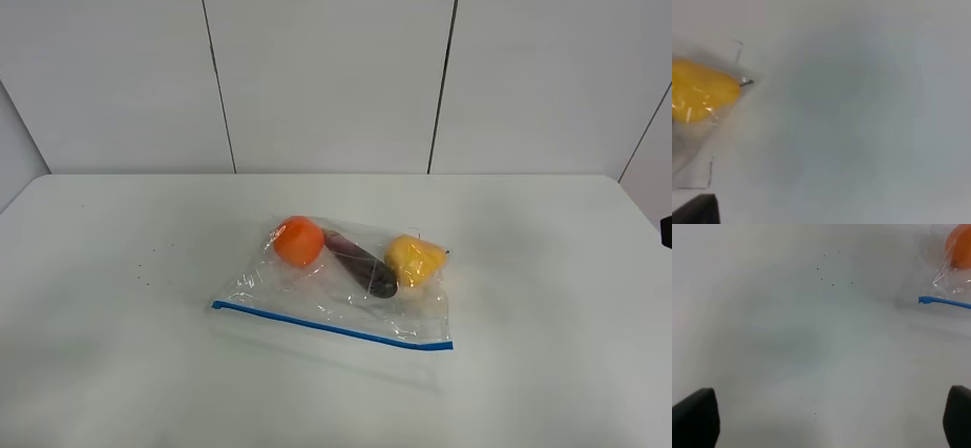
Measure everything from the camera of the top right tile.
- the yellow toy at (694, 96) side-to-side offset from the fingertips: 17 cm left
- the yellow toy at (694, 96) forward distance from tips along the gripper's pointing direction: 31 cm
